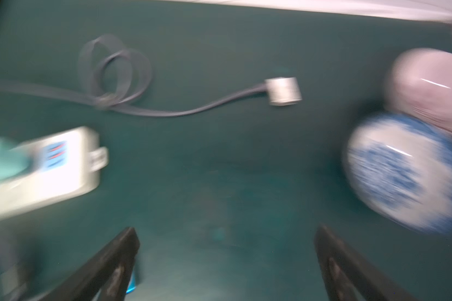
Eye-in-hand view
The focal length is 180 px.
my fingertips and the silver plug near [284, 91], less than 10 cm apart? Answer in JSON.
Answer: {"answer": false}
